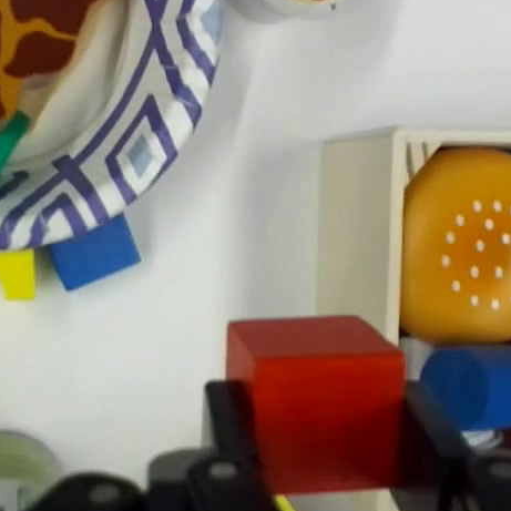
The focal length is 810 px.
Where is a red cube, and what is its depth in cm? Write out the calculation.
Pixel: (324, 419)
Edge pixels: (251, 408), (403, 399)
Apparent size = √((403 − 251)² + (408 − 399)²) = 152 px
Actual size ≈ 3.0 cm
Depth = focal length × actual size / apparent size = 810 × 3.0 / 152 = 16.0 cm
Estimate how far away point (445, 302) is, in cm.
27.7
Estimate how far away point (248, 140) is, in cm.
30.9
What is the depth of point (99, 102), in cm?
29.2
